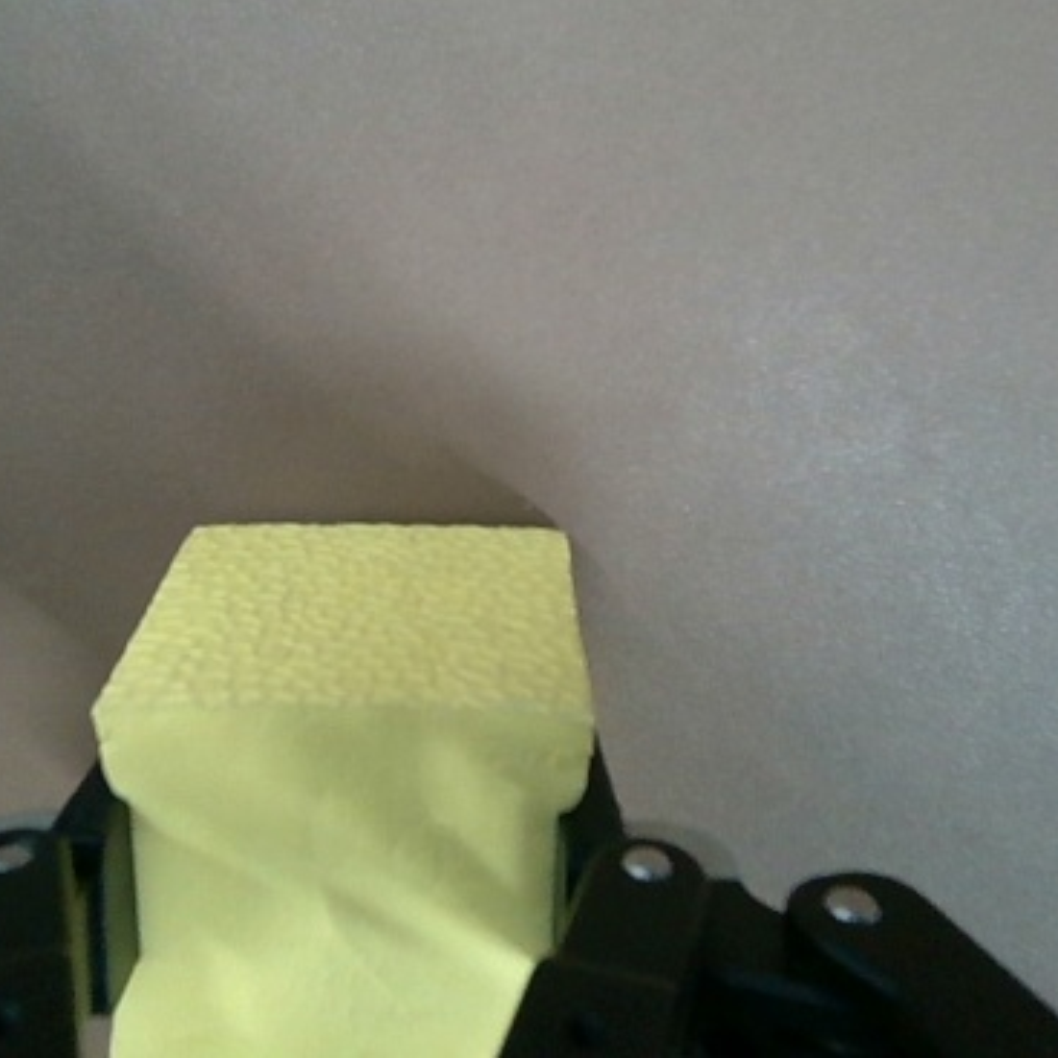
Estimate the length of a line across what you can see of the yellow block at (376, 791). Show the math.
Real size ≈ 5.4 cm
Edges: (116, 791), (580, 791)
Size in the image = 580 - 116 = 464 px
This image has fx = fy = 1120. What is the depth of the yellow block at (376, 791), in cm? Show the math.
Distance = focal length × real size / size in the image = 1120 × 5.4 / 464 = 13.0 cm
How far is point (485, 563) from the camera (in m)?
0.161
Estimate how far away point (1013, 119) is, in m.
0.165
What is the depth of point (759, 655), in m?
0.183
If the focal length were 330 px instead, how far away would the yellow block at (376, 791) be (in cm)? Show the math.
Distance = focal length × real size / size in the image = 330 × 5.4 / 464 = 3.8 cm
